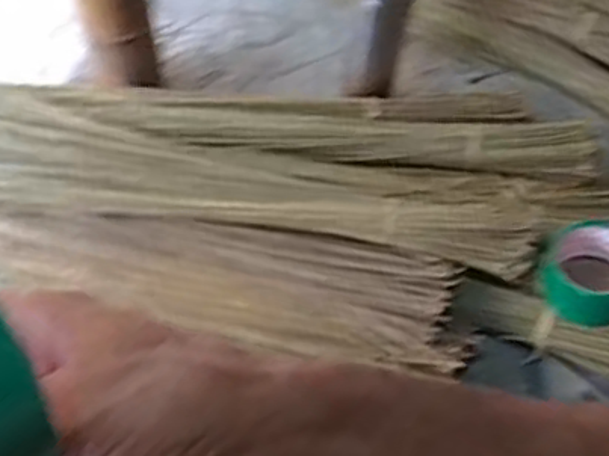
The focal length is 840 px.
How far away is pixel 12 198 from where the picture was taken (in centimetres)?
86.3

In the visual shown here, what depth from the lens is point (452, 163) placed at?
2.884 ft

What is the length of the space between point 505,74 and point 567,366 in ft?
1.319

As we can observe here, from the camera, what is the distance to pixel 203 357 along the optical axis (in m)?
0.303

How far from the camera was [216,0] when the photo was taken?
3.692 ft

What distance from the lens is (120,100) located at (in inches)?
36.30

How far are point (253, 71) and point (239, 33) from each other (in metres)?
0.057

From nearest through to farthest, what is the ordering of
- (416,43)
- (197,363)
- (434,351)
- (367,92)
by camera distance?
(197,363) → (434,351) → (367,92) → (416,43)

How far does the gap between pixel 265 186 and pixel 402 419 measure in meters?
0.541

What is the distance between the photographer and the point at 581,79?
0.998 m

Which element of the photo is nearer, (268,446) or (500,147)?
(268,446)

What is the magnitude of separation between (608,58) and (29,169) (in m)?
0.670

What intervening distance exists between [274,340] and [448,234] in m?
0.193

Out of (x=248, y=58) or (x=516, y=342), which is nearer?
(x=516, y=342)

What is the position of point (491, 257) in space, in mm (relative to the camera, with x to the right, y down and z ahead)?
(177, 28, 792)

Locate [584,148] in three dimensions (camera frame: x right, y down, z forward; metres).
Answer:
(0.286, -0.081, 0.851)

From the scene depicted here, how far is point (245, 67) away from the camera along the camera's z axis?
3.543ft

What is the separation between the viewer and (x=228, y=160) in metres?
0.860

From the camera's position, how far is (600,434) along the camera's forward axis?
13.79 inches

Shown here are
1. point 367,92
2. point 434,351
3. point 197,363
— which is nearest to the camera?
point 197,363

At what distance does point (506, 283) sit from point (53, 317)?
58.2 centimetres

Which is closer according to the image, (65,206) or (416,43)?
(65,206)

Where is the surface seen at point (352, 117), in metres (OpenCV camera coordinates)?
(0.053, -0.121, 0.920)
